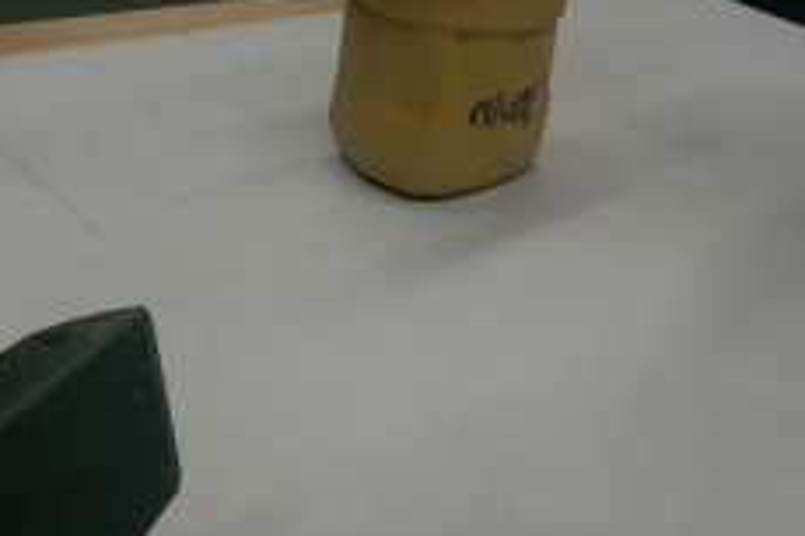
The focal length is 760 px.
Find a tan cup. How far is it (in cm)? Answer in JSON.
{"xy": [442, 96], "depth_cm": 25.7}
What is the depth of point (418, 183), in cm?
27.5
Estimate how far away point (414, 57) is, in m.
0.251
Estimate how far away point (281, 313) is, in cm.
22.0
